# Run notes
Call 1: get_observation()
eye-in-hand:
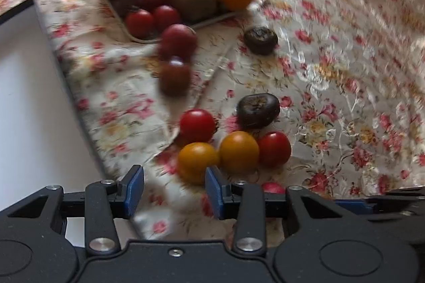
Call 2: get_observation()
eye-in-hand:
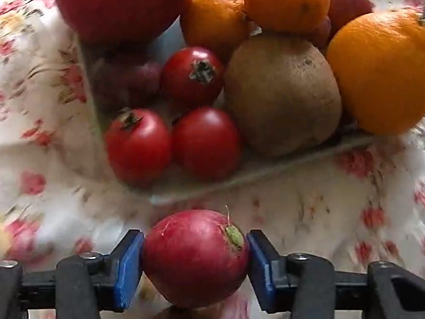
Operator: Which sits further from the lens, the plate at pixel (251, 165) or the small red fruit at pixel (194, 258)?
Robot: plate
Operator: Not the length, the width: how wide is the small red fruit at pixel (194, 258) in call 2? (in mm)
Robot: 35
